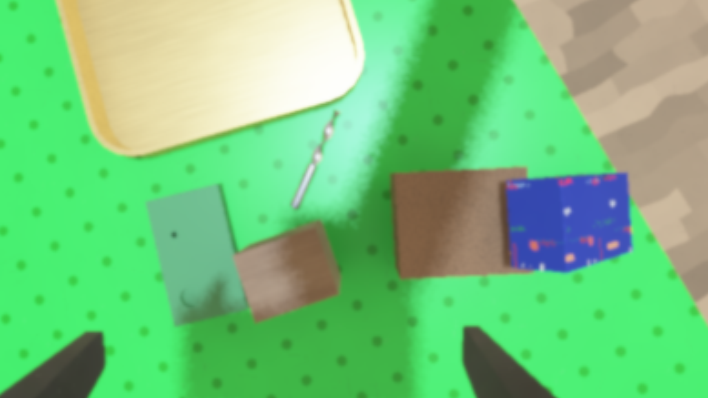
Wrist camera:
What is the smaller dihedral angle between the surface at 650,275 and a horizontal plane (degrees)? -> 0°
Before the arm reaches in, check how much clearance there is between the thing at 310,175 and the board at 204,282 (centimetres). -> 5cm
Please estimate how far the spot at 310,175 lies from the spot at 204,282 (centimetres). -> 11cm
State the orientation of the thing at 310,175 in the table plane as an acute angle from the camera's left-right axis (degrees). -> 66°
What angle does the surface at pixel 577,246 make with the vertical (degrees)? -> 47°
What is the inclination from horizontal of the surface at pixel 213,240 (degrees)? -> 0°
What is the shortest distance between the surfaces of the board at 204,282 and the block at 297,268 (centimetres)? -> 1cm
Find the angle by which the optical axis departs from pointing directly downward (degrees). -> 3°
